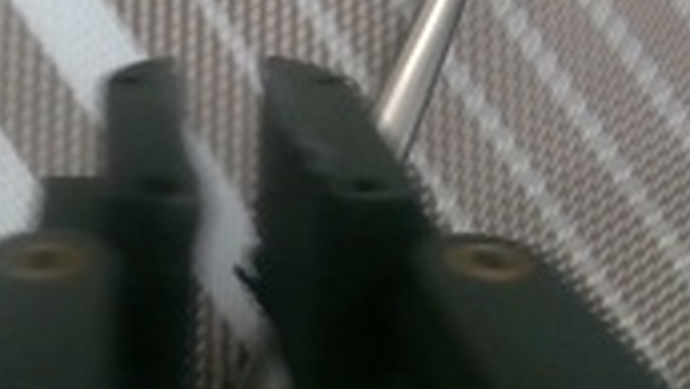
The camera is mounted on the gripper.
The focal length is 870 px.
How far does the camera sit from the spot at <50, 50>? 11.7 centimetres
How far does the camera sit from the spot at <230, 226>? 12.0 centimetres
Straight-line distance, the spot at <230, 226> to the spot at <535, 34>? 5.5 centimetres
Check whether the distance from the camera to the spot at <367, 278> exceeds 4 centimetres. yes
